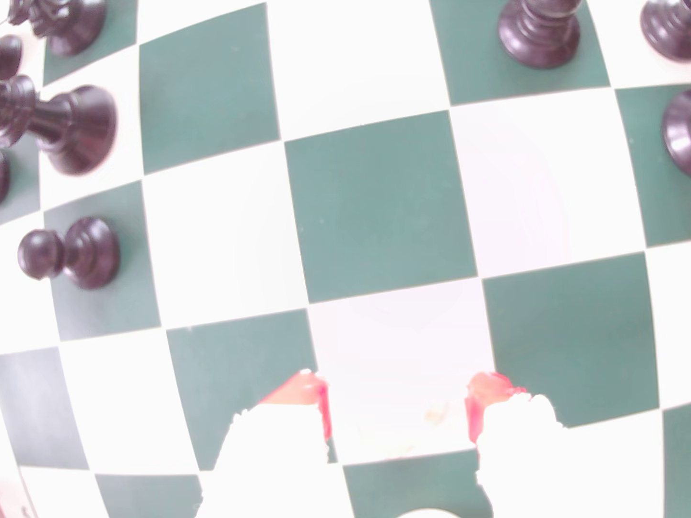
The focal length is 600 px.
Along the camera's viewing axis, the spot at pixel 487,296 is 4.8 in out.
The z-distance from the camera to the spot at pixel 667,449 is 4.5 in.
The distance between the lens and the spot at pixel 572,376 is 4.7 in.
The distance from the camera to the spot at pixel 159,279 comes out to 5.4 in.
The distance between the lens and the spot at pixel 576,423 is 4.7 in.
The camera sees the spot at pixel 188,254 at a depth of 5.3 in.
